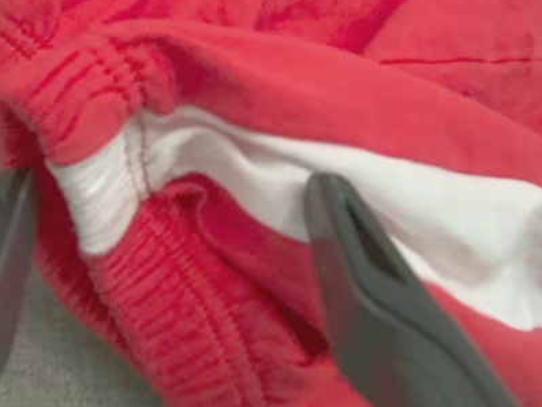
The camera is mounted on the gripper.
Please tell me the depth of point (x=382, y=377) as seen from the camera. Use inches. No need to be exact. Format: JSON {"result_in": 3}
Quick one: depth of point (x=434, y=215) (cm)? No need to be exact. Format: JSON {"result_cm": 14}
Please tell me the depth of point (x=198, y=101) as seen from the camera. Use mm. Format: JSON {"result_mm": 104}
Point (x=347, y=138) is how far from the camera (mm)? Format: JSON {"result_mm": 117}
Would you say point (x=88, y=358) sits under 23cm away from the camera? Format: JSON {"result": true}
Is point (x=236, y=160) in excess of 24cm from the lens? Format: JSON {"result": false}
